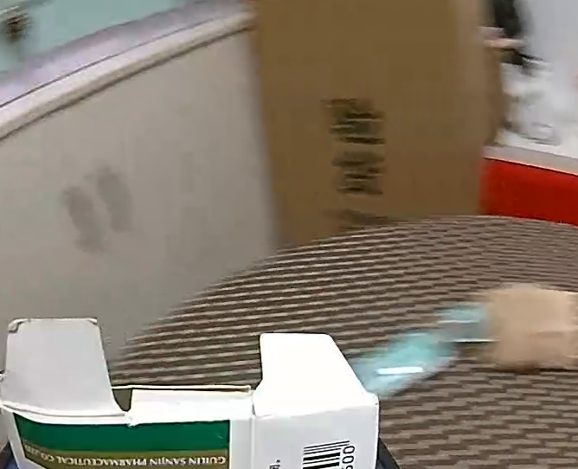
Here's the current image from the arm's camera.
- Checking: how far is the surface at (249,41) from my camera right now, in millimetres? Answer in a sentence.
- In camera coordinates, the surface at (249,41) has a depth of 1134 millimetres.
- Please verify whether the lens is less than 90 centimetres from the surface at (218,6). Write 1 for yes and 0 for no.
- 0
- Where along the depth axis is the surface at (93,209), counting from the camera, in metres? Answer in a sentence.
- From the lens, the surface at (93,209) is about 0.828 metres away.
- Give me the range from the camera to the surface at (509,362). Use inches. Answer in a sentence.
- The camera sees the surface at (509,362) at a depth of 11.0 inches.
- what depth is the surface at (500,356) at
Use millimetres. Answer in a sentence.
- The depth of the surface at (500,356) is 282 millimetres.
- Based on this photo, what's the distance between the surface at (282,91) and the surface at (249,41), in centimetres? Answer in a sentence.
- From the surface at (282,91) to the surface at (249,41) it is 14.0 centimetres.
